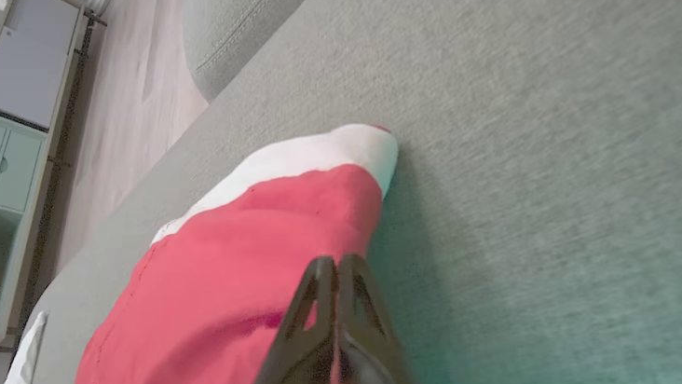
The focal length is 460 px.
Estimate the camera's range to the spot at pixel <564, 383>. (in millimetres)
Roughly 107 millimetres.
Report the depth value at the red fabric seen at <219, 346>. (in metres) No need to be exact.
Maybe 0.14 metres.
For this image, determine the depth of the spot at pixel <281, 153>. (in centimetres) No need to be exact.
18 centimetres.
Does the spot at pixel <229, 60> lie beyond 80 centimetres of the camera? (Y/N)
N
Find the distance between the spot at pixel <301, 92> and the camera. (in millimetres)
Maybe 239 millimetres.
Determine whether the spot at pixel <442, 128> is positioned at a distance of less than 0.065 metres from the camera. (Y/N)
N
